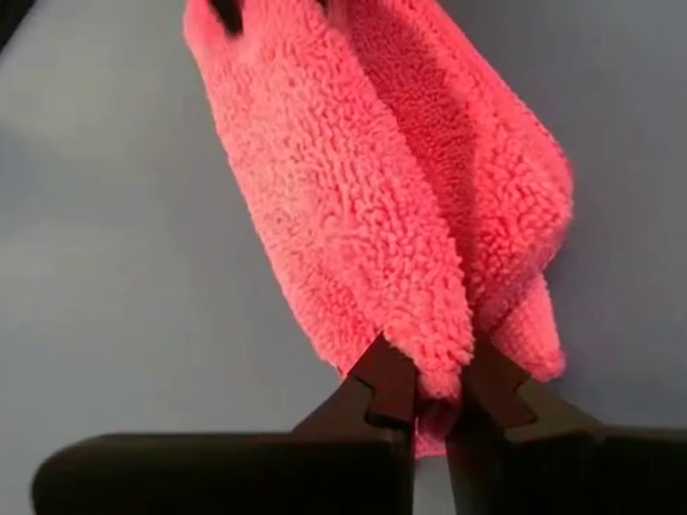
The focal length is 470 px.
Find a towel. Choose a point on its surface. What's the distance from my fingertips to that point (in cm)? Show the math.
Where the fingertips would meet: pixel (421, 338), depth ≈ 10.9 cm
Towel: pixel (374, 200), depth ≈ 9.8 cm
Forward = object depth - fingertip depth = 9.8 - 10.9 = -1.1 cm
Right of the fingertips ≈ -1.1 cm
Down from the fingertips ≈ -3.1 cm
Straight-line distance = √(forward² + right² + down²) = √((-1.1)² + (-1.1)² + (-3.1)²) = 3.5 cm
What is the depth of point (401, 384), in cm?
7.1
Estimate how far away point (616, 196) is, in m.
0.107
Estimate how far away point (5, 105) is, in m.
0.256
